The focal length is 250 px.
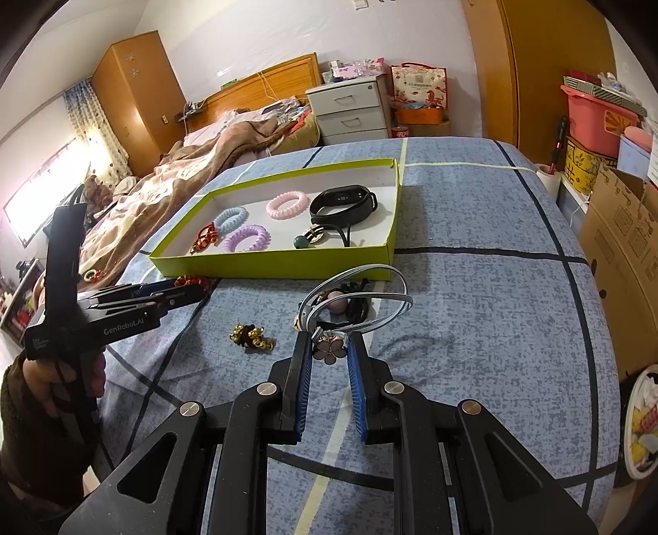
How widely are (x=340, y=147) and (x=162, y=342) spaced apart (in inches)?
15.35

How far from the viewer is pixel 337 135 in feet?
4.21

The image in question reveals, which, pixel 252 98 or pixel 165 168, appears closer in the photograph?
pixel 165 168

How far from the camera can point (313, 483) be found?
0.10 metres

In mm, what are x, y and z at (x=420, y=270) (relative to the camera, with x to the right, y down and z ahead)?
(68, -4, 175)

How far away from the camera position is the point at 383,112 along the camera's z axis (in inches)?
43.70

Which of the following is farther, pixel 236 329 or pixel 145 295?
pixel 145 295

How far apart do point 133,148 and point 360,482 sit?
2929mm

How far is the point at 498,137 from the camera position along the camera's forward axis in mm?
889

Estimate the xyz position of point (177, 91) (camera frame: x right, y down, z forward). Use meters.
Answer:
(-1.463, -1.815, 1.649)

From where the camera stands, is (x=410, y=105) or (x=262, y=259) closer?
(x=262, y=259)

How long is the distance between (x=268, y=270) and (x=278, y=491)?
0.526 ft

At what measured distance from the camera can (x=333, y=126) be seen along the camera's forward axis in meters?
1.24

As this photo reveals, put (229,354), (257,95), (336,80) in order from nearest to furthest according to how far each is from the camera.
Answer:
(229,354)
(336,80)
(257,95)

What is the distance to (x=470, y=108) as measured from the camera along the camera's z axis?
3.927 feet

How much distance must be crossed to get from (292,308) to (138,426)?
166mm

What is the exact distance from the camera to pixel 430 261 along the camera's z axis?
17.8cm

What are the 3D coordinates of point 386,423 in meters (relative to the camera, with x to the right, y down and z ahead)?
(0.018, 0.043, 0.064)

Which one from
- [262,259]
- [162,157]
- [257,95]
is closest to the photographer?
[262,259]

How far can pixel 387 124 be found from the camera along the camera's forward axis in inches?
46.91

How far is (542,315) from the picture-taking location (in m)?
0.12

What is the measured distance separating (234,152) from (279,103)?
0.92 meters

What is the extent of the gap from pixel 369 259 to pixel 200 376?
0.15m
